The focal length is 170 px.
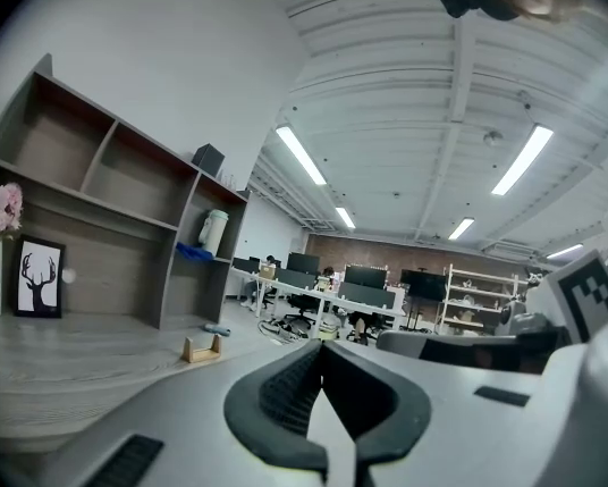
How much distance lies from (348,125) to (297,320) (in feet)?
10.897

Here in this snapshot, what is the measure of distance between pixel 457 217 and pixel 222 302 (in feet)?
14.498

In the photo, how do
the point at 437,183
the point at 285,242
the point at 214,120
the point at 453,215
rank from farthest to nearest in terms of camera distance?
the point at 285,242 > the point at 453,215 > the point at 437,183 > the point at 214,120

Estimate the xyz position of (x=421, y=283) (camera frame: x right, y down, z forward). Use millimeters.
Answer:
(3148, 1036, 3920)

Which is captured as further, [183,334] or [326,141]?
[326,141]

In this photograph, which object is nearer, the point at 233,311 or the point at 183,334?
the point at 183,334

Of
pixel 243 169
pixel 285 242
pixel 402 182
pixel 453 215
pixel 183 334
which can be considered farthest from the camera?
pixel 285 242

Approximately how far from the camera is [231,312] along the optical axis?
2.900 m

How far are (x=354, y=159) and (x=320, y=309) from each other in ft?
7.826

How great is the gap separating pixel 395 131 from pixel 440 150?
26.49 inches

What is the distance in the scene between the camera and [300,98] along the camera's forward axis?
167.2cm

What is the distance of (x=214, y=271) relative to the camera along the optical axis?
2.382ft

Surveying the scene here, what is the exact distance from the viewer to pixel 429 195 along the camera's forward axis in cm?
261.2

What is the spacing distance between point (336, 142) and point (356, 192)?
136.4 cm

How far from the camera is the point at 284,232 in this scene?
5.259 metres

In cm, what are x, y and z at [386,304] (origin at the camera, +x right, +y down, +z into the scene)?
(110.4, 82.1, 206.1)

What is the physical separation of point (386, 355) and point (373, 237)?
525.0 centimetres

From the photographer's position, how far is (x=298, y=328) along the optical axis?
2.784m

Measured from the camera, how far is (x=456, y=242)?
12.442 ft

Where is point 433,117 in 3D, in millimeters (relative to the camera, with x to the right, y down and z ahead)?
(1367, -1412, 1350)

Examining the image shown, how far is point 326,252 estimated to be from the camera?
5.472 meters

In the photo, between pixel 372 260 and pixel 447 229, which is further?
pixel 372 260

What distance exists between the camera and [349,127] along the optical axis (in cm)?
186.0
